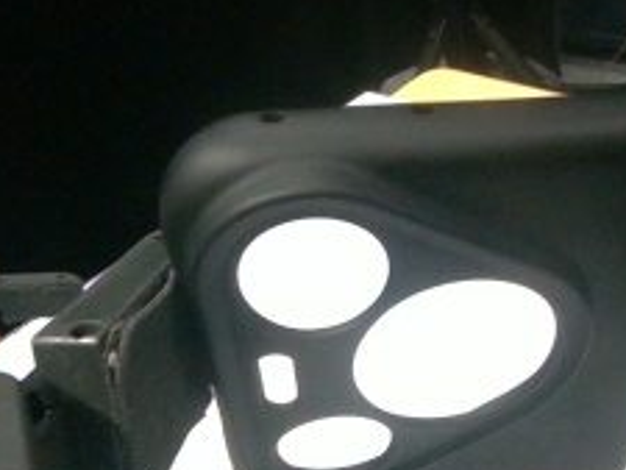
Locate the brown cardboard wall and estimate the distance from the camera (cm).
I don't see the brown cardboard wall anywhere in the frame.
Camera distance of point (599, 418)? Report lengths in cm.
~9.1 cm.
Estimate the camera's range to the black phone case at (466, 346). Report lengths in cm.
~8.2 cm.
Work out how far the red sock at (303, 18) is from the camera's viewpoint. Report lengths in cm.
This image doesn't seem to have a red sock in it.
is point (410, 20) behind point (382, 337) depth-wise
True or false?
True.
